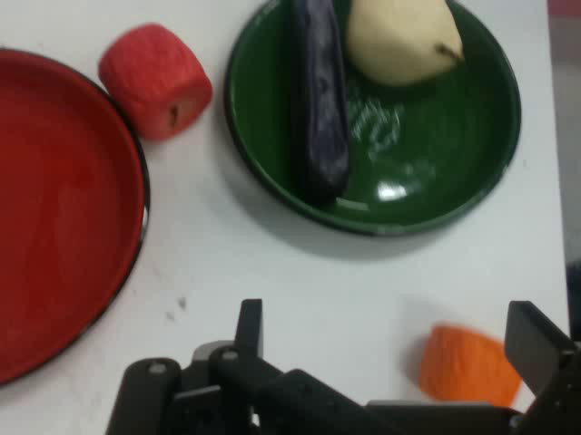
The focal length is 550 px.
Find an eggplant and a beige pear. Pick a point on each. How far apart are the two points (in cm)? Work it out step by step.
Eggplant: at (321, 72), depth ≈ 38.9 cm
Beige pear: at (404, 43), depth ≈ 39.6 cm
Difference across the image ≈ 6.3 cm
Depth difference = 39.6 − 38.9 = 0.7 cm
Straight-line distance = √(difference across the image² + depth difference²) = √(6.3² + 0.7²) = 6.3 cm
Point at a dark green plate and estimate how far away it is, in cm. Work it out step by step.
Position in the image: (432, 149)
Edge pixels: (227, 116), (520, 119)
Apparent size = √((520 − 227)² + (119 − 116)²) = 293 px
True size ≈ 21.7 cm
Distance from the camera = focal length × true size / apparent size = 550 × 21.7 / 293 = 40.7 cm
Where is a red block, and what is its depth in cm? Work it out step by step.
Position in the image: (150, 72)
Edge pixels: (121, 105), (192, 53)
Apparent size = √((192 − 121)² + (105 − 53)²) = 88 px
True size ≈ 6.1 cm
Distance from the camera = focal length × true size / apparent size = 550 × 6.1 / 88 = 38.1 cm
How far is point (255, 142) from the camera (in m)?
0.399
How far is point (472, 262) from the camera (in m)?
0.392
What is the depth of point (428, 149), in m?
0.426
